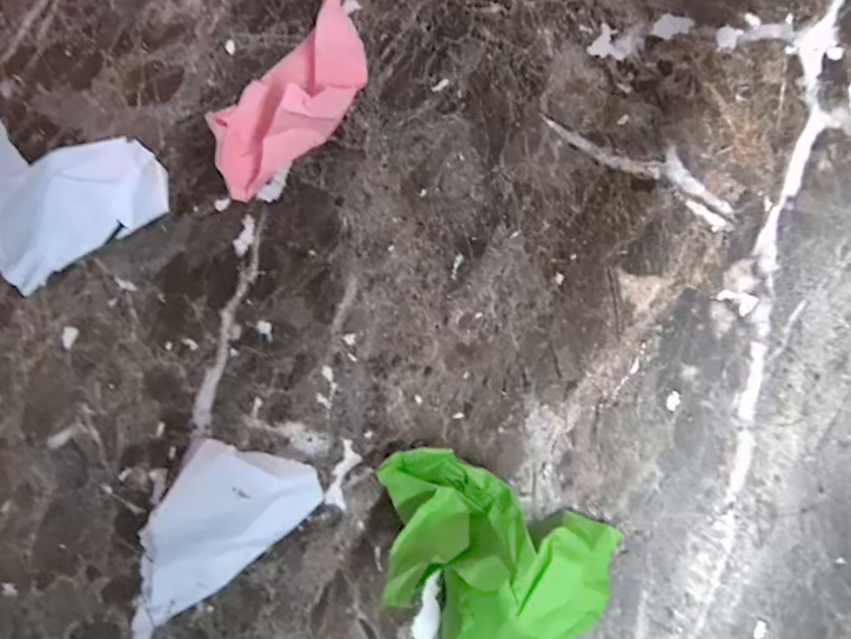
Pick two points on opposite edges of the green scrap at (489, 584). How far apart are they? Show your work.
Actual size ≈ 6.5 cm
Opposite edges: (395, 540), (588, 630)
Size in pixels = √((588 − 395)² + (630 − 540)²) = 213 px
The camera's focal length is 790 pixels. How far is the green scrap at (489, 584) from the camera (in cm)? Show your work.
Depth = focal length × actual size ÷ size in pixels = 790 × 6.5 ÷ 213 = 24.1 cm
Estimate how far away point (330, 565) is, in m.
0.25
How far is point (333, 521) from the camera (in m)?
0.25
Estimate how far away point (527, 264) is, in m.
0.26
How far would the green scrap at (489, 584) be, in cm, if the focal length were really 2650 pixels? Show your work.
Depth = focal length × actual size ÷ size in pixels = 2650 × 6.5 ÷ 213 = 80.9 cm
